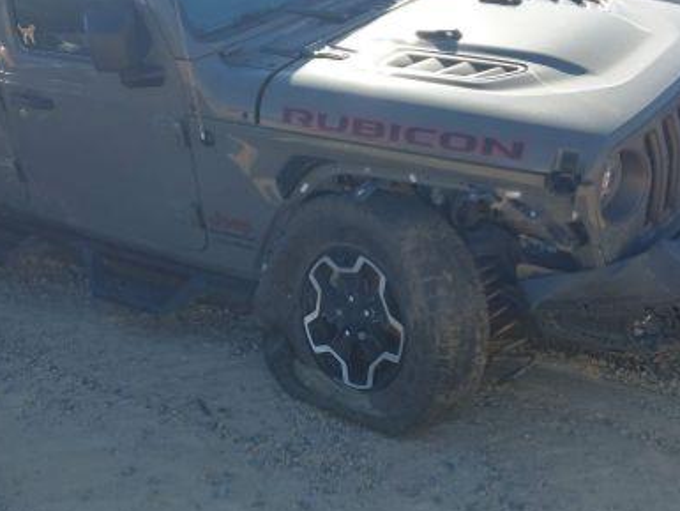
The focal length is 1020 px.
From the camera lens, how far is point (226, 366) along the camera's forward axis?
14.4 feet

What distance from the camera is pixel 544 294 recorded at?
3.28 metres

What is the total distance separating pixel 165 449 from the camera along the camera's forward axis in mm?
3885

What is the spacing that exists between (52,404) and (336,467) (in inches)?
53.0

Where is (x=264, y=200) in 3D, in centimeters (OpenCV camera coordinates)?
(-29, -21, 390)

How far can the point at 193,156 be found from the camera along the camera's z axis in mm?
3978

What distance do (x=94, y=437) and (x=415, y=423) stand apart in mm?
1290

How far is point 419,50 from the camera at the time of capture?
12.1 ft

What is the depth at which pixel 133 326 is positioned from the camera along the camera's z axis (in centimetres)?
484

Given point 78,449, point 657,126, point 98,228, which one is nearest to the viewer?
point 657,126

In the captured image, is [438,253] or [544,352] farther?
[544,352]

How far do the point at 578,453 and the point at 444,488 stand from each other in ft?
1.64

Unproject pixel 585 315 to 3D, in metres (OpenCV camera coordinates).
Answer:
(0.79, 0.19, 3.31)

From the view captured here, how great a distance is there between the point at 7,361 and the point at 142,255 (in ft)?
2.61

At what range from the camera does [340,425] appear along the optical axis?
3924 millimetres

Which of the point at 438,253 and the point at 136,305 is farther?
the point at 136,305

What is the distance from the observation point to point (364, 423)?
150 inches

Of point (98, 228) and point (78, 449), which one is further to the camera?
point (98, 228)

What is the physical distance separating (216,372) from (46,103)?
1.38 m

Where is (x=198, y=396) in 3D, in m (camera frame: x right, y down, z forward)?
(-0.58, 0.58, 4.20)

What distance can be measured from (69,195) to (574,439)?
2.47 meters

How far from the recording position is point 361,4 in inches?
167

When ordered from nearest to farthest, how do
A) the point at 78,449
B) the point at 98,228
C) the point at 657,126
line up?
the point at 657,126
the point at 78,449
the point at 98,228
